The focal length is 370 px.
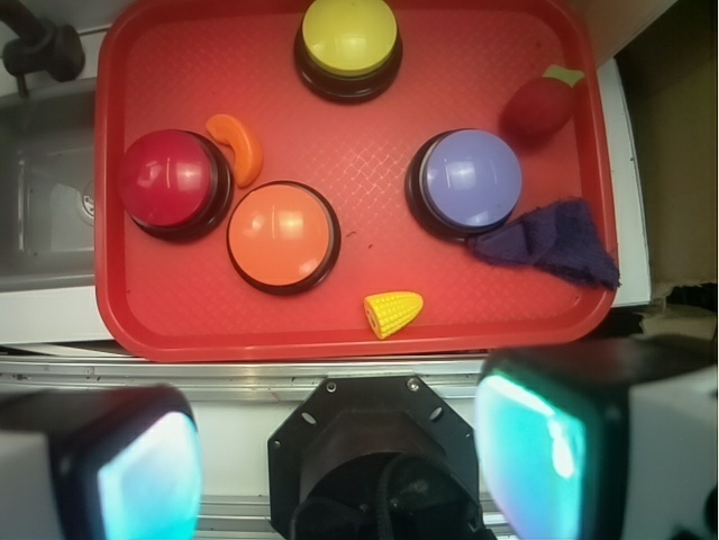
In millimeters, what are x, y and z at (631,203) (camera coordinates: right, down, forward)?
(255, -64, 308)

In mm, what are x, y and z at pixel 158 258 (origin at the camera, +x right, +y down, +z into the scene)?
(-148, -14, 296)

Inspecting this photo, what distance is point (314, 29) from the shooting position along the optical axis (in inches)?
10.92

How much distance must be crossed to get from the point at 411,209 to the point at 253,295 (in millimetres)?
143

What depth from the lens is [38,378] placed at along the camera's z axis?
29.6 centimetres

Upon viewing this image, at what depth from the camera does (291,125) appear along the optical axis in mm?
302

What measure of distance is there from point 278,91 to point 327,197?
9.9 cm

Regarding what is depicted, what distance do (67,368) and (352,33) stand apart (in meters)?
0.355

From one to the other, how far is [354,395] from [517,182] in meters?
0.198

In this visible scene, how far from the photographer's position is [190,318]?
11.58 inches

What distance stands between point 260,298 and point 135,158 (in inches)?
5.52

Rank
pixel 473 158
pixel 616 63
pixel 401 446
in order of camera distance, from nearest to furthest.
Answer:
1. pixel 401 446
2. pixel 473 158
3. pixel 616 63

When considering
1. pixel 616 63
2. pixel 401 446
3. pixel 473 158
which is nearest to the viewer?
pixel 401 446

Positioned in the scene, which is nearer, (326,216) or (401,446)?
(401,446)

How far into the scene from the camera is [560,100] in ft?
0.857

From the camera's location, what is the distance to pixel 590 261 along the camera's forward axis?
0.922ft

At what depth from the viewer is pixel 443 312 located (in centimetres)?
29.6

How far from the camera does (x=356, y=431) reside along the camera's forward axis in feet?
0.783

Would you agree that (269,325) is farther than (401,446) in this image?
Yes

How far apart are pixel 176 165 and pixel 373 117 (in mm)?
159

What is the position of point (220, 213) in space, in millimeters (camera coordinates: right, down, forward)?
(-95, -49, 290)

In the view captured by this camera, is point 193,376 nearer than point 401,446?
No

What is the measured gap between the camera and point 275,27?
1.005ft
